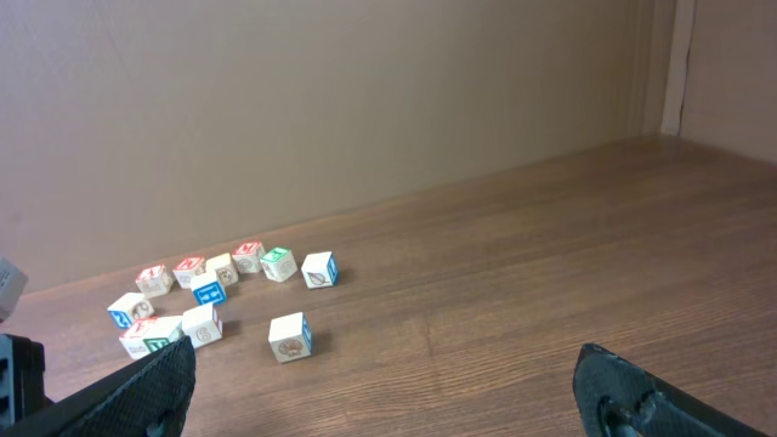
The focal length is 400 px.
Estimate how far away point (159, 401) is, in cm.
8.0
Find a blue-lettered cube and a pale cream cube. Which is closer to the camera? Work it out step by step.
Blue-lettered cube: pixel (319, 266), depth ≈ 44.4 cm
Pale cream cube: pixel (200, 325), depth ≈ 39.5 cm
Compare the depths: 39.5 < 44.4
Answer: pale cream cube
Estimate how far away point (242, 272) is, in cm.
52.1
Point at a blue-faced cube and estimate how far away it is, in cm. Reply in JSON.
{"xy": [130, 308], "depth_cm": 45.4}
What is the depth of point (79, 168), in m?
0.550
